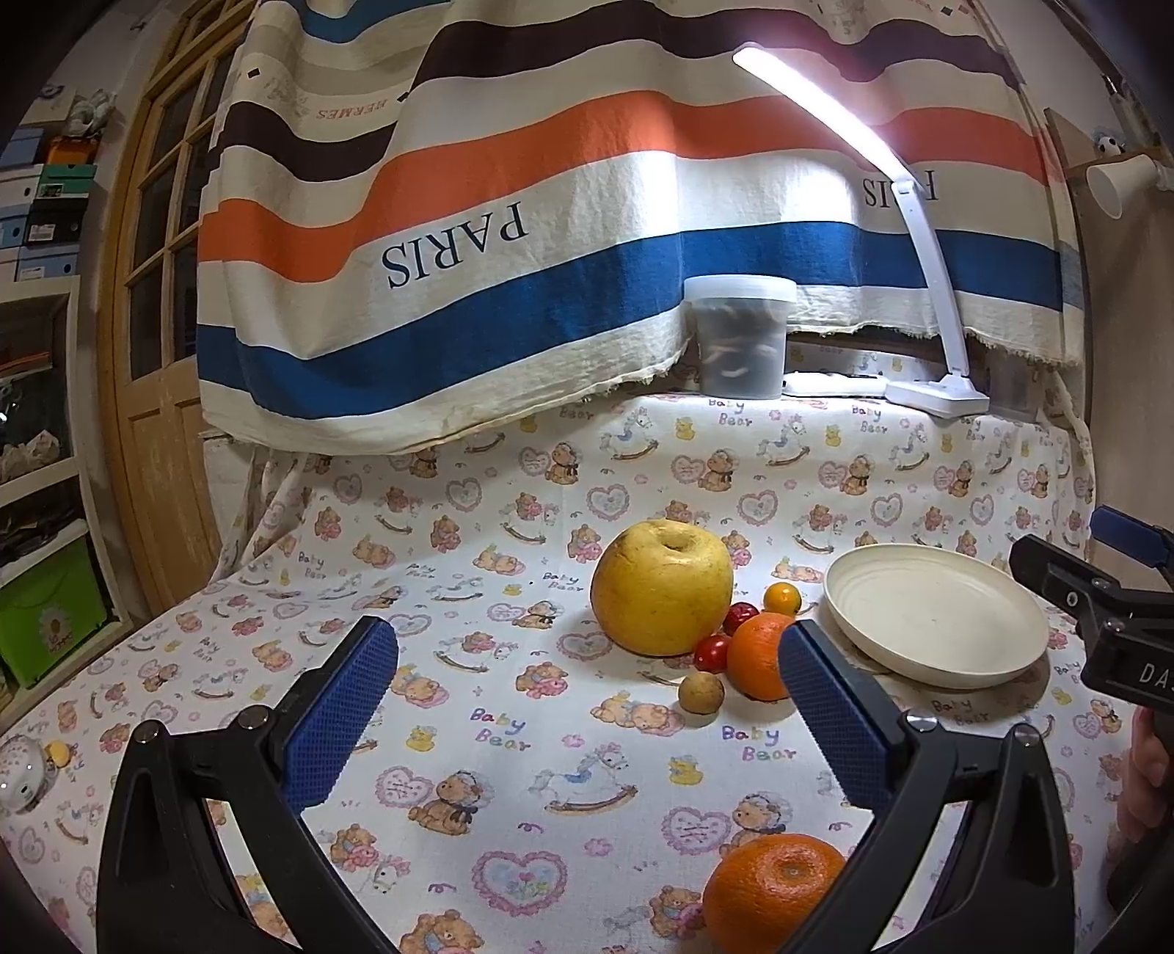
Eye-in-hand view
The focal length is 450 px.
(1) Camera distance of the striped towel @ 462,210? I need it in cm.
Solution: It's roughly 30.7 centimetres from the lens.
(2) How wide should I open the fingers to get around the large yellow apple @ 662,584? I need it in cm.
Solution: It's about 8.4 centimetres across.
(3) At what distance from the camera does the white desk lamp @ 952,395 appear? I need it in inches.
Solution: Roughly 12.2 inches.
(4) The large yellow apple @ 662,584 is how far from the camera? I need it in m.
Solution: Roughly 0.243 metres.
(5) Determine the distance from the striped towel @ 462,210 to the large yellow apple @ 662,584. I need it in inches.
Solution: About 12.7 inches, straight-line.
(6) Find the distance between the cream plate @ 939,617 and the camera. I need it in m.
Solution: I'd say 0.253 metres.
